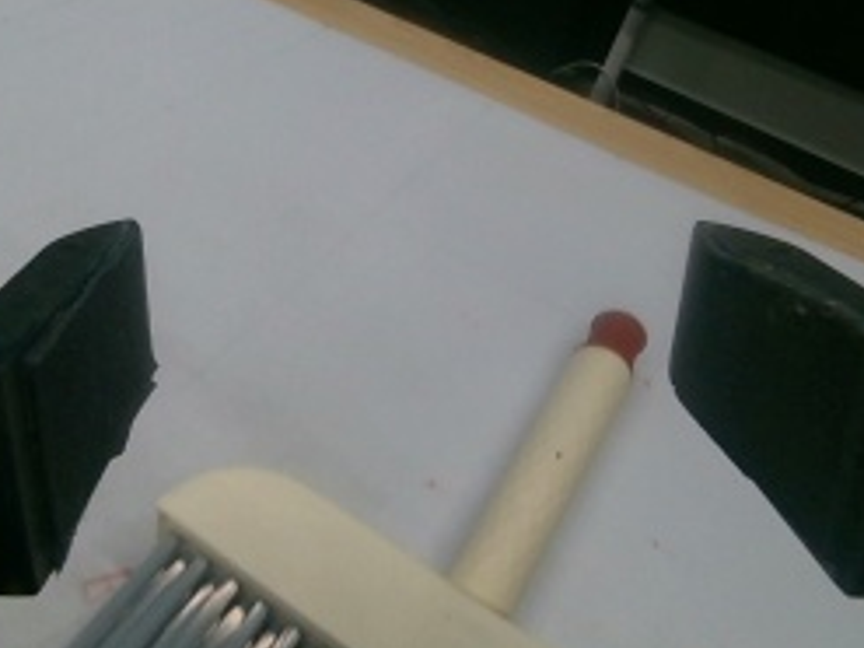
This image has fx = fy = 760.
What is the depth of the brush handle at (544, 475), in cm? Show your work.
Physical size ≈ 2.0 cm
Endpoints: (514, 460), (573, 491)
Size in pixels = √((573 - 514)² + (491 - 460)²) = 67 px
Distance = focal length × physical size / size in pixels = 760 × 2.0 / 67 = 22.7 cm
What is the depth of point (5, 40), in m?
0.400
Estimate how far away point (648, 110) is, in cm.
168.8
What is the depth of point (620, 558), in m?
0.236
